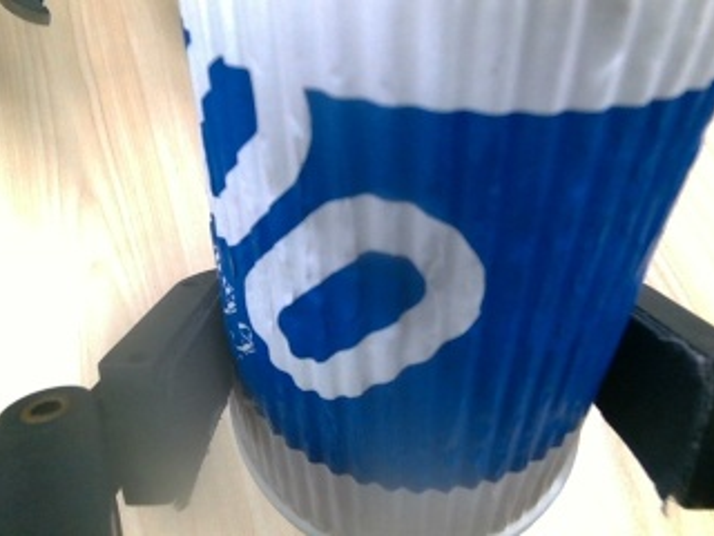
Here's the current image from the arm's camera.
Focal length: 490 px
How far does the surface at (304, 313) sit from the cup @ (425, 269)? Tell me briefly.
1.6 cm or so.
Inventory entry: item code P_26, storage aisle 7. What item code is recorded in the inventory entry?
The recorded item code is P_26.
depth from camera for the cup @ (425, 269)
Tell me briefly.
About 5.0 cm.
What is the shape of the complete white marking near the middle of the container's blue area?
A slanted oval ring
Give the depth of the surface at (458, 423) relative to the camera. Tell me briefly.
Somewhere near 6.2 cm.
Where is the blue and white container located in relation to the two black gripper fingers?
The container is between the two black gripper fingers.
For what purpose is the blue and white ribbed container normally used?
It is normally used for holding a beverage.
